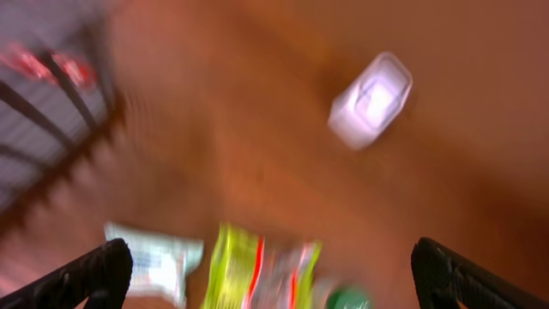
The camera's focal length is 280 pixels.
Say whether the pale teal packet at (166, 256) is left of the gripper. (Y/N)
Y
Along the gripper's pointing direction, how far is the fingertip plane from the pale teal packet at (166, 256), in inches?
Looks like 8.7 in.
